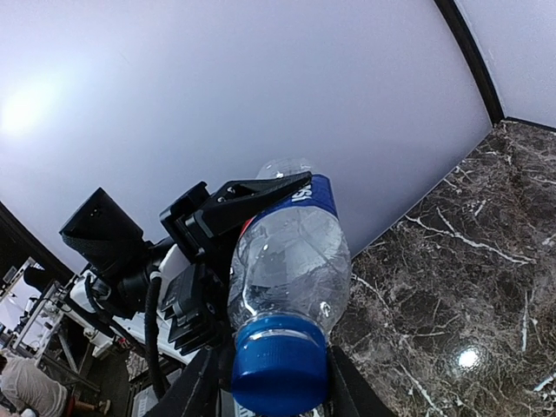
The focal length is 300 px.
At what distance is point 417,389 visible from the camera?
0.310 meters

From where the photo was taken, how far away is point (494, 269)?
13.61 inches

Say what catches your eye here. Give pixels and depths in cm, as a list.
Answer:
- bottle [291,261]: 12.3 cm

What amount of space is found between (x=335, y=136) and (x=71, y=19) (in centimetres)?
54.5

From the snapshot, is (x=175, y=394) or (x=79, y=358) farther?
(x=79, y=358)

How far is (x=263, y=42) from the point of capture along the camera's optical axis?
45.6 centimetres

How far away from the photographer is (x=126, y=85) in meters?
0.444

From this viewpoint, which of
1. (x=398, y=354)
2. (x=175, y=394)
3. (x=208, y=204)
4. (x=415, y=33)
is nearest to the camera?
(x=175, y=394)

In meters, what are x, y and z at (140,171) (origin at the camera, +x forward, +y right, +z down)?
(0.508, -0.237, -0.069)

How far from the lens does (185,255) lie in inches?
7.87

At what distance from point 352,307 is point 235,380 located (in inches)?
18.22

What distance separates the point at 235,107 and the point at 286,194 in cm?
34.7

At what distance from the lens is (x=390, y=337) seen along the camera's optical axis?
0.401 m

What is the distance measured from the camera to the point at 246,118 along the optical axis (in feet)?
1.651

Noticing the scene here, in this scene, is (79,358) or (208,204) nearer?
(208,204)

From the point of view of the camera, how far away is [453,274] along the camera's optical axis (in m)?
0.398

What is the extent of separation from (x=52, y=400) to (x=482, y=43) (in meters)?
3.207

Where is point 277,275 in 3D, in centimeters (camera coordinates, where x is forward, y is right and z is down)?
(11.7, 0.3, 2.6)
